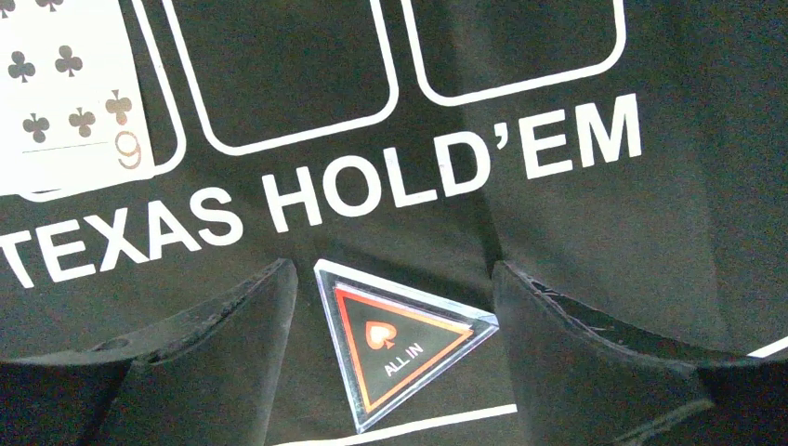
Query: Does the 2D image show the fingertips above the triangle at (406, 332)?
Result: yes
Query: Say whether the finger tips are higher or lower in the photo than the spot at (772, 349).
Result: higher
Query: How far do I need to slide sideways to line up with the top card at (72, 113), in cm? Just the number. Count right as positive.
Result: -11.4
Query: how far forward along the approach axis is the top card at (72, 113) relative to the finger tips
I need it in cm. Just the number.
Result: 4.1
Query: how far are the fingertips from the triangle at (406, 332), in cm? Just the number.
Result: 2.8
